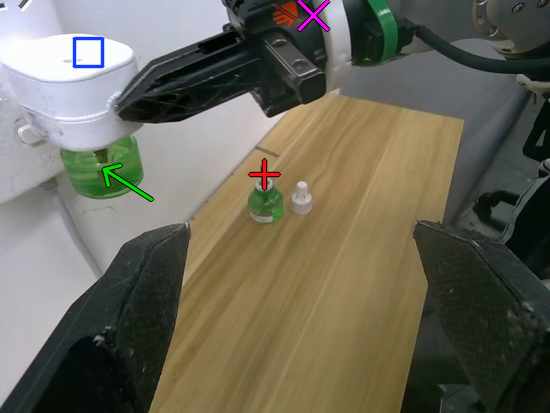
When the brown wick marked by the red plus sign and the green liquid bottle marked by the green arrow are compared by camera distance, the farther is the brown wick.
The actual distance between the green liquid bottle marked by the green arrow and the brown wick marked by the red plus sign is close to 231 mm.
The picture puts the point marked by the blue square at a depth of 161 mm.
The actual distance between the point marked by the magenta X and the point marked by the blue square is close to 110 mm.
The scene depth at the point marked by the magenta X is 167 mm.
